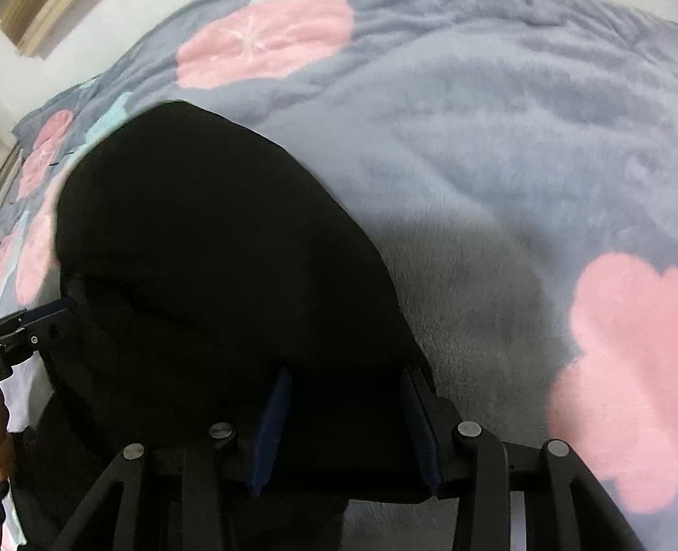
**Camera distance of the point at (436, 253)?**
12.6 centimetres.

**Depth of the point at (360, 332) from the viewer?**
11.5 centimetres.

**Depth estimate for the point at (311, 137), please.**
16.6 centimetres.

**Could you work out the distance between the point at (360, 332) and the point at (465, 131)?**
12.1 centimetres.

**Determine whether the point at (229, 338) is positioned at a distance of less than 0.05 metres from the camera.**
No.

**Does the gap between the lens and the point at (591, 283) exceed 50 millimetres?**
Yes.

